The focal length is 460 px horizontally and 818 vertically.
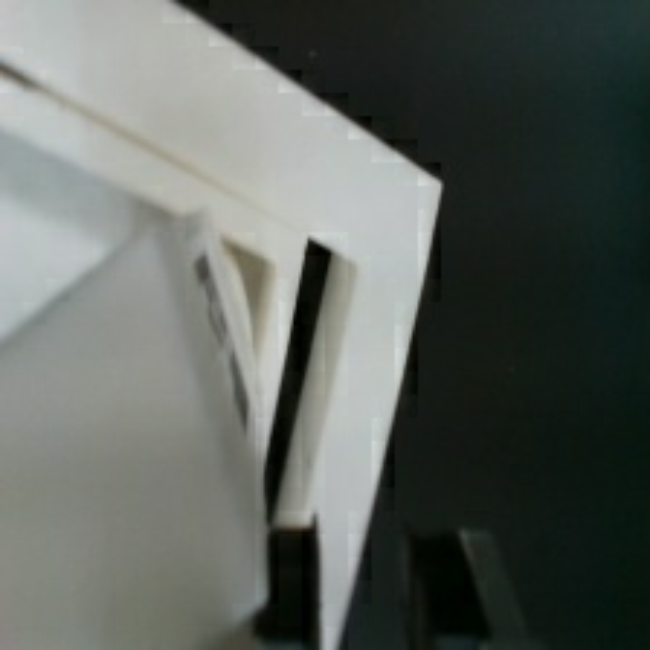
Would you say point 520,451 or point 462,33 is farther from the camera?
point 520,451

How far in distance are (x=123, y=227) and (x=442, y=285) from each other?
0.350 ft

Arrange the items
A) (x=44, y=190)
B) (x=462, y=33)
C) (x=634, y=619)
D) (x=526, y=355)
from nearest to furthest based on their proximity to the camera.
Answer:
(x=44, y=190) → (x=462, y=33) → (x=526, y=355) → (x=634, y=619)

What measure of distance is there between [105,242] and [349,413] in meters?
0.078

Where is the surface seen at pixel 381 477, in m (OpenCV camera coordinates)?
(0.019, 0.033, 0.171)

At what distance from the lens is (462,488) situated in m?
0.180

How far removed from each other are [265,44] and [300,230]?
1.59 inches

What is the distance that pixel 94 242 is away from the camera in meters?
0.136

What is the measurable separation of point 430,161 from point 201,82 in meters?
0.081

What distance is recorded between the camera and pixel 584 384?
187 mm

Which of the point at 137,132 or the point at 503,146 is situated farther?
the point at 503,146

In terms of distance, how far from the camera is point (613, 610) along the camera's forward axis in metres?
0.208

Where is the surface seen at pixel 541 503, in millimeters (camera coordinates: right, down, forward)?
(87, 43, 190)

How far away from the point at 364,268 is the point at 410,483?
0.216 ft

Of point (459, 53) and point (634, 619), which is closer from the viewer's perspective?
point (459, 53)

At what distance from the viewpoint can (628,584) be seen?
0.207 m

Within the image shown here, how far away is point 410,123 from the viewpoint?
15.5 centimetres

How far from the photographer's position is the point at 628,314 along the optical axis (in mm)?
187

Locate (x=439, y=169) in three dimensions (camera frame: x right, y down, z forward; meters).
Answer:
(0.038, -0.029, 0.160)

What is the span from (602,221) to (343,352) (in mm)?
115

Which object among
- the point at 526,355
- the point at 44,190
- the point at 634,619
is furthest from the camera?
the point at 634,619

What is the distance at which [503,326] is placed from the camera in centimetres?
17.4

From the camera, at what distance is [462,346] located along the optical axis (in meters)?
0.171
